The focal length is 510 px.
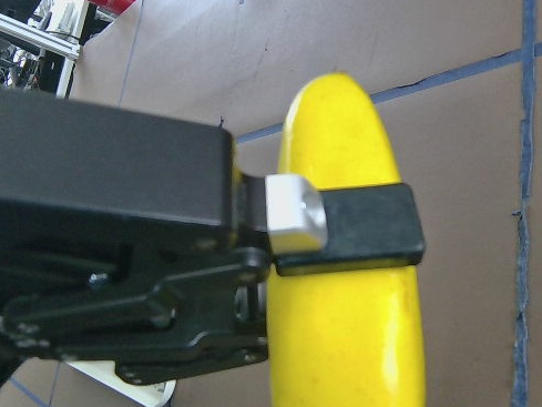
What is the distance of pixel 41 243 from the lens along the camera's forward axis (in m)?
0.111

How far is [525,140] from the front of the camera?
0.320 m

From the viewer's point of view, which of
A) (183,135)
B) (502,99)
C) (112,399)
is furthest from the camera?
(112,399)

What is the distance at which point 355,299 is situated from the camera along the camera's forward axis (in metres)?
0.123

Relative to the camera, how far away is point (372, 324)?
12.0cm

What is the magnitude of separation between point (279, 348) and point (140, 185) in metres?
0.055

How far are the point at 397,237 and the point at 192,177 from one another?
0.052 m

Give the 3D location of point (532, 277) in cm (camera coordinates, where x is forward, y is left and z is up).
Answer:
(29.7, -15.5, -4.4)

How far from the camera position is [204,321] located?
0.497 ft

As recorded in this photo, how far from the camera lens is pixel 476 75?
1.187ft

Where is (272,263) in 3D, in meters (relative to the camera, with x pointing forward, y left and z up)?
(0.126, 0.000, -0.015)

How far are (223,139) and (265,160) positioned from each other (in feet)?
1.446

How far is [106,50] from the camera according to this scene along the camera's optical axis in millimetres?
1164

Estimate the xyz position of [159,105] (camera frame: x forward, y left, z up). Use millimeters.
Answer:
(836, 181, 158)

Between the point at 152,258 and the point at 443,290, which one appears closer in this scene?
the point at 152,258

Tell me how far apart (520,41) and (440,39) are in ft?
0.232

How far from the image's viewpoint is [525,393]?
0.939 feet

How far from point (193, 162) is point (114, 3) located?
1.256m

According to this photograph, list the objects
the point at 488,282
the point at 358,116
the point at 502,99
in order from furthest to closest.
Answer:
the point at 502,99, the point at 488,282, the point at 358,116

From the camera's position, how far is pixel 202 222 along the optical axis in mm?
104

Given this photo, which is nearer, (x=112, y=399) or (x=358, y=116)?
(x=358, y=116)

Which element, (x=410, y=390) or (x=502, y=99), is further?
(x=502, y=99)
